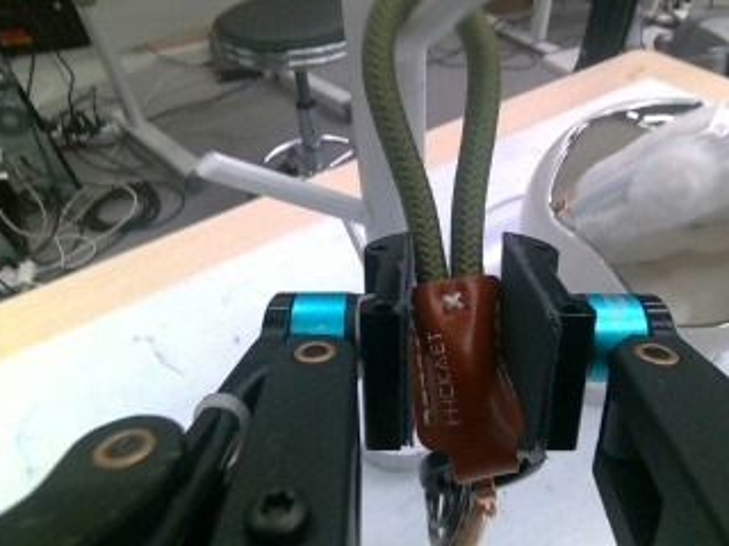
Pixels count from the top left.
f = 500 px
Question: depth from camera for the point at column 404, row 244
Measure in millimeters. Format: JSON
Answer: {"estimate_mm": 105}

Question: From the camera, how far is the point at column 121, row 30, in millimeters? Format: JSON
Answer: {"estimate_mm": 1522}

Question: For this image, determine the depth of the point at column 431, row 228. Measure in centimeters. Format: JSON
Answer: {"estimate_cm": 10.7}

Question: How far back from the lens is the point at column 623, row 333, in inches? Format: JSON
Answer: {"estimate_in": 3.2}

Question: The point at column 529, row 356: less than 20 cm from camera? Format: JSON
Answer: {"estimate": true}

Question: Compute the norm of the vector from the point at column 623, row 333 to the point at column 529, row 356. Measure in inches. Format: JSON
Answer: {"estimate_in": 0.6}

